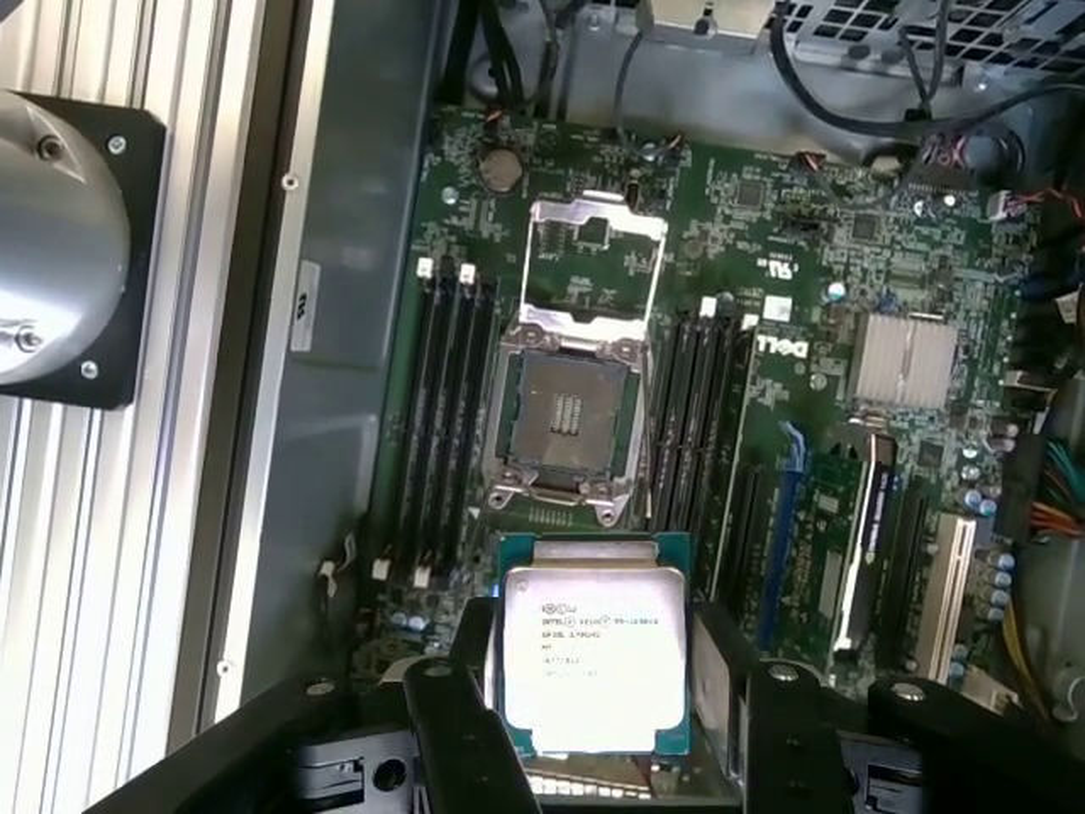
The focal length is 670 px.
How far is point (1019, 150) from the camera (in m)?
0.325
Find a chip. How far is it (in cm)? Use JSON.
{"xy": [751, 190], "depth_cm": 32.8}
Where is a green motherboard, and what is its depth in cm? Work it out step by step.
Pixel: (789, 284)
Edges: (388, 388), (998, 474)
Size in pixels = √((998 - 388)² + (474 - 388)²) = 616 px
Real size ≈ 30.6 cm
Distance = focal length × real size / size in pixels = 670 × 30.6 / 616 = 33.3 cm
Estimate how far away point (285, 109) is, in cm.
18.3
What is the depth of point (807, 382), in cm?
33.1
